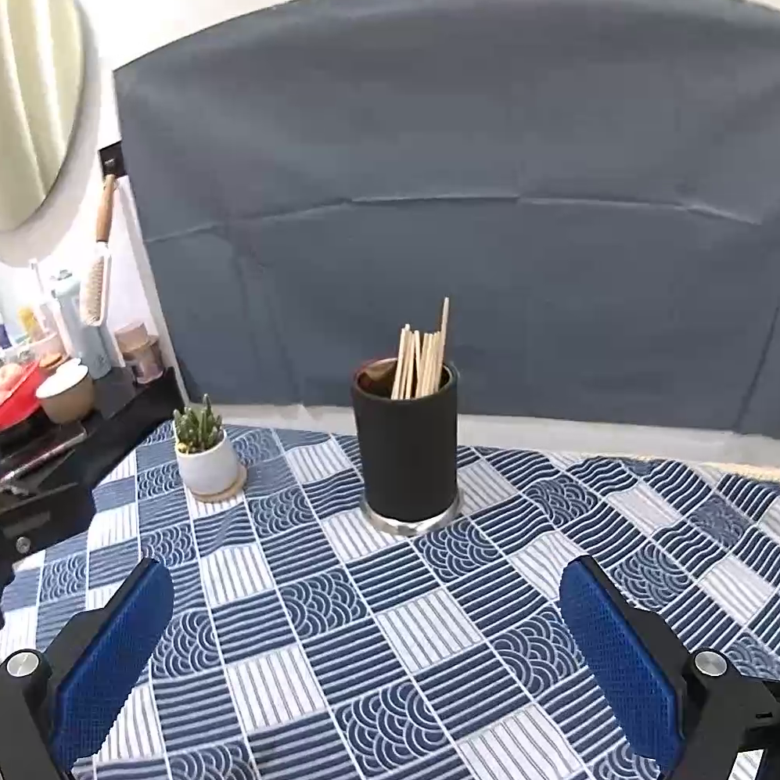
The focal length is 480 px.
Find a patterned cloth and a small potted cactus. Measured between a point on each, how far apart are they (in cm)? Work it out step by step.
Patterned cloth: at (350, 702), depth ≈ 35.2 cm
Small potted cactus: at (211, 469), depth ≈ 57.9 cm
Offset in the image plane ≈ 24.9 cm
Depth offset = 57.9 − 35.2 = 22.7 cm
Total distance = √(offset in the image plane² + depth offset²) = √(24.9² + 22.7²) = 33.7 cm
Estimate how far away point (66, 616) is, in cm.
44.3
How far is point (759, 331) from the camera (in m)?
0.468
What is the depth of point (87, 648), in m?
0.076
